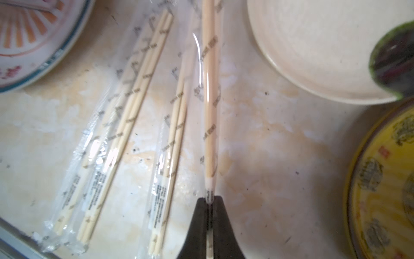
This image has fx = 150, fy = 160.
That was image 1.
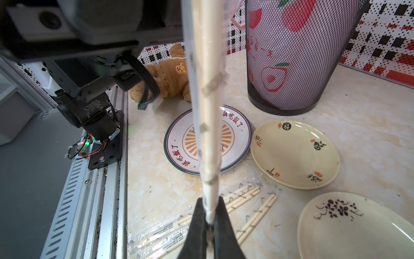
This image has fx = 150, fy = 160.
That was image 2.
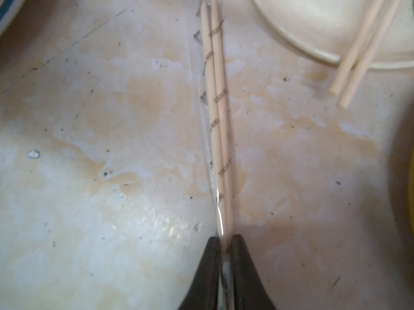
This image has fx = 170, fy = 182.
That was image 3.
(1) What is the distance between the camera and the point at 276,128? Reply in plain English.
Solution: Close to 10.3 centimeters.
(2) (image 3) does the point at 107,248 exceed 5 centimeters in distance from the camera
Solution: Yes.
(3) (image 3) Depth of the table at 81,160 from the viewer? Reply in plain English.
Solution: It's 11.7 centimeters away.
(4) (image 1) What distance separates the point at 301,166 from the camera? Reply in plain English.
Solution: 11.9 centimeters from the camera.
